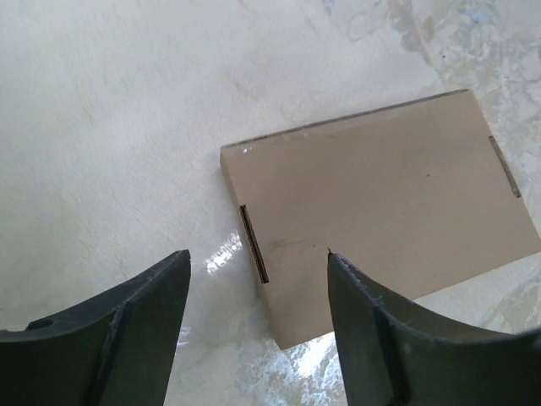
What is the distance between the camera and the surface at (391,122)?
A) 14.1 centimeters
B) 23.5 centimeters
B) 23.5 centimeters

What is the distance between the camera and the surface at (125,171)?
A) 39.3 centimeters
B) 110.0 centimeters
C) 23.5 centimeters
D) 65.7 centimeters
C) 23.5 centimeters

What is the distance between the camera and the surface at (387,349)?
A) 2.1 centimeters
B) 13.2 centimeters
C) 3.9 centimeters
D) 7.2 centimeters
D) 7.2 centimeters

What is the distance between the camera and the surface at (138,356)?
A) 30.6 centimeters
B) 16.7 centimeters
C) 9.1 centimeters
C) 9.1 centimeters

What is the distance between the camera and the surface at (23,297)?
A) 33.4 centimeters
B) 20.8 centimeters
B) 20.8 centimeters

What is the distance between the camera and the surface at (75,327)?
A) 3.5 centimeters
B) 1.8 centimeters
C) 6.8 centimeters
C) 6.8 centimeters

